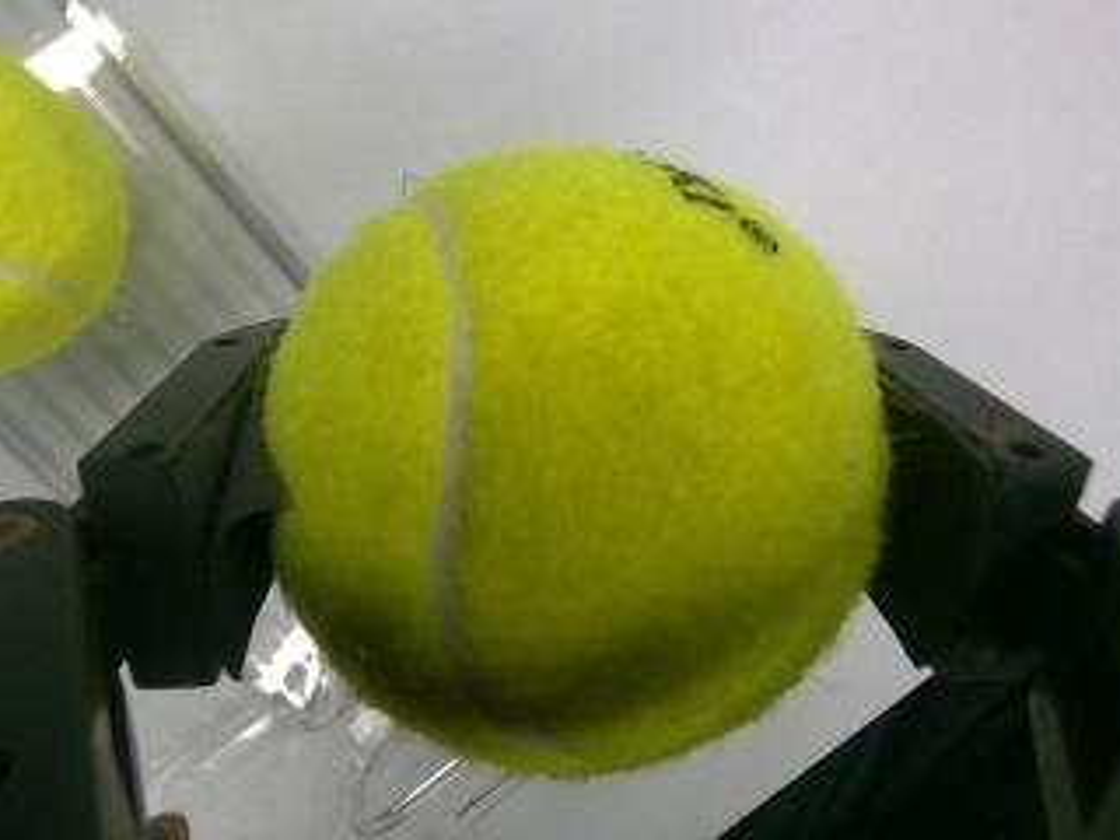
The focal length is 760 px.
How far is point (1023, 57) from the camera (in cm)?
21.4
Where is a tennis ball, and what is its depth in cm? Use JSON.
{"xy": [579, 428], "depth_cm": 6.6}
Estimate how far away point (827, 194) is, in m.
0.214
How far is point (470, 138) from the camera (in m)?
0.196
